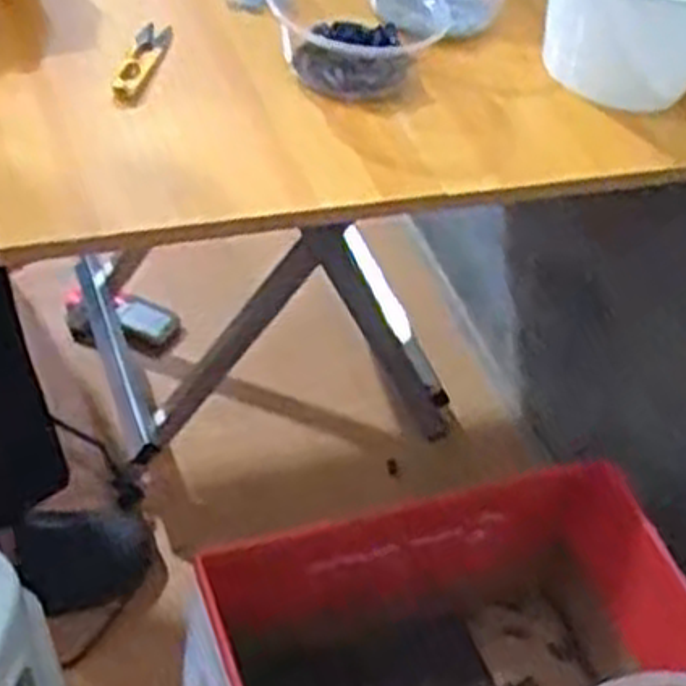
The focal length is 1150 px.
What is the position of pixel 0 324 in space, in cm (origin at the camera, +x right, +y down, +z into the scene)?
(-27.3, -1.5, 93.4)

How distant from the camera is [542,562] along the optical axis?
1068mm

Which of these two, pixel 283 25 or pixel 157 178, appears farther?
pixel 283 25

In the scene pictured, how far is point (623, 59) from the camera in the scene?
90.9 centimetres

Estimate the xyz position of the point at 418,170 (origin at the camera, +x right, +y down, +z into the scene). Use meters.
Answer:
(0.054, -0.125, 0.828)

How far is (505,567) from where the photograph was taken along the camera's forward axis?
1.07 meters

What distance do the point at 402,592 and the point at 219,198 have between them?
456 millimetres

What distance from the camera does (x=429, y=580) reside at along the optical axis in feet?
3.50

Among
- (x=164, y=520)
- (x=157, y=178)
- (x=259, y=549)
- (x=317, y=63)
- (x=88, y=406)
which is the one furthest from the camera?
(x=88, y=406)

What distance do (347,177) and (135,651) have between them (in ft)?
1.77

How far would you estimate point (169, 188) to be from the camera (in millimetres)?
777

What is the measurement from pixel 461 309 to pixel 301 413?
0.33m

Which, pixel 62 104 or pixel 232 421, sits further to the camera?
pixel 232 421

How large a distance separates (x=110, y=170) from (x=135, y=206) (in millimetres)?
48

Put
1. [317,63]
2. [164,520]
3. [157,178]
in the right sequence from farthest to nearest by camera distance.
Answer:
[164,520] → [317,63] → [157,178]

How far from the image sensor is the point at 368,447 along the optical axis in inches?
51.52

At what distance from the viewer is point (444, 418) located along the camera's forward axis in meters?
1.38

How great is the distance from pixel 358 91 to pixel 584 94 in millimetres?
206

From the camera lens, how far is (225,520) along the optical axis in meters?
1.25

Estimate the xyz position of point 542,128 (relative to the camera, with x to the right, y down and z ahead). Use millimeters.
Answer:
(158, -169, 898)

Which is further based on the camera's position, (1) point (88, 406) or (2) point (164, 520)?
(1) point (88, 406)

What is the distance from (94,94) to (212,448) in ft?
1.85

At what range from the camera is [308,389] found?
4.647 feet
